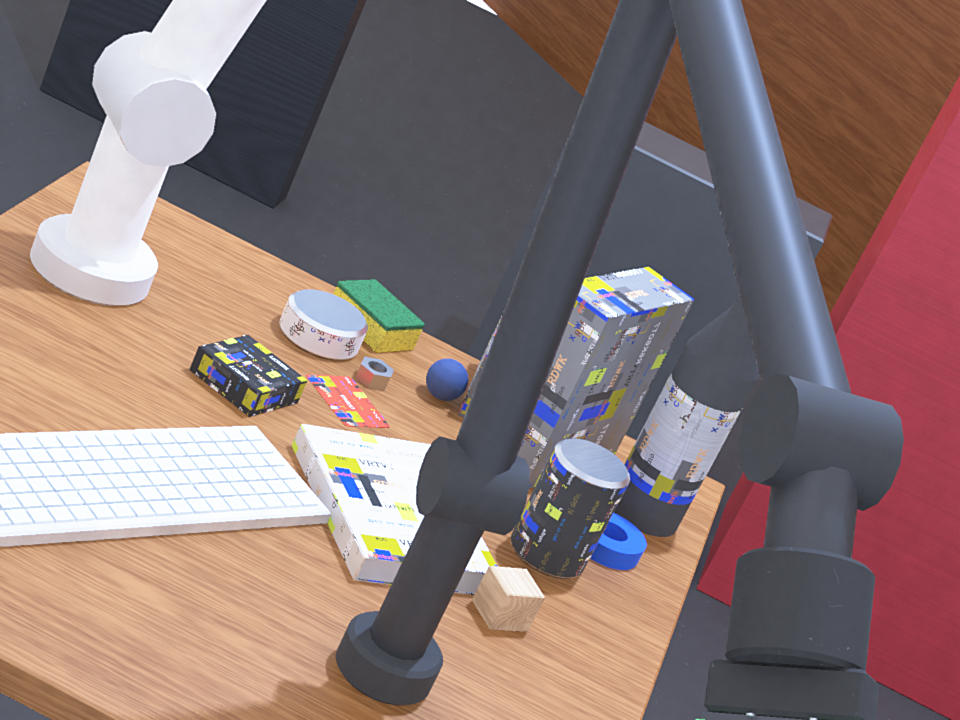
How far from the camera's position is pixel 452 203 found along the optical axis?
5102mm

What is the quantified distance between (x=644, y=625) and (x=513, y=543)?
0.140 meters

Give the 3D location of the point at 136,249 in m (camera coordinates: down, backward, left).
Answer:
(-0.107, -2.064, 0.332)

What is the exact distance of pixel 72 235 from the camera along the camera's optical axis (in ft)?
6.685

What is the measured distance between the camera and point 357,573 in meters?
1.798

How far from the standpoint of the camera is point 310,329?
2.109 m

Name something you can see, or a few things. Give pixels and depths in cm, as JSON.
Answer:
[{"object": "book", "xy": [372, 500], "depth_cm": 187.6}, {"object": "ball", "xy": [447, 379], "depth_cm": 212.6}]

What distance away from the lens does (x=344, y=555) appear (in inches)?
71.79

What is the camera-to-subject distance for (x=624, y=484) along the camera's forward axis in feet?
6.265

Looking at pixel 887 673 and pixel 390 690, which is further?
pixel 887 673

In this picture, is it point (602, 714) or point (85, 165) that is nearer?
point (602, 714)

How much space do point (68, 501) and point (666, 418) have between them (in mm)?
614

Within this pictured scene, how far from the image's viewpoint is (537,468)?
2.052 m

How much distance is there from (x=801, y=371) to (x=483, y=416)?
1.453 ft

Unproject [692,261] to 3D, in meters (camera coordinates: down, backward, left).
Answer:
(-0.172, -3.721, -0.370)

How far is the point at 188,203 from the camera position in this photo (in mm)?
4503

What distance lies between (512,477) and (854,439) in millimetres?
489

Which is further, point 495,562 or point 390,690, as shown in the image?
point 495,562
